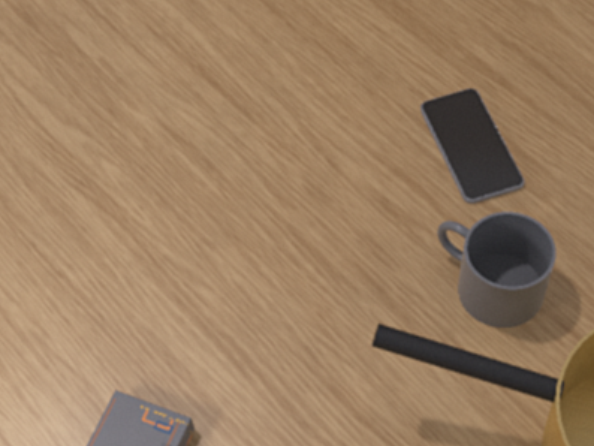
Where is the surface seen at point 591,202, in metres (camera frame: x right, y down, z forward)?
(0.319, -0.021, 1.257)

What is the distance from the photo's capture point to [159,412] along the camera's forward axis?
3.662ft

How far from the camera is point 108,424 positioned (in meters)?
1.112

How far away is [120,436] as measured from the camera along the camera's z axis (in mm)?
1104

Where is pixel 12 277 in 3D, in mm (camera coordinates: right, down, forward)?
(-308, 59, 1240)

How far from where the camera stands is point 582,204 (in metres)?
1.256

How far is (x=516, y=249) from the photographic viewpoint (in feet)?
3.961

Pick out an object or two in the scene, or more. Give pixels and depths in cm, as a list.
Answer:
- mug (503,262): 121.7 cm
- phone (472,145): 129.5 cm
- box (139,440): 110.1 cm

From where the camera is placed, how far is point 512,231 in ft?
3.881

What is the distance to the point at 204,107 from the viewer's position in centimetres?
135.4

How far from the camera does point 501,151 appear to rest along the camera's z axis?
1.289 meters
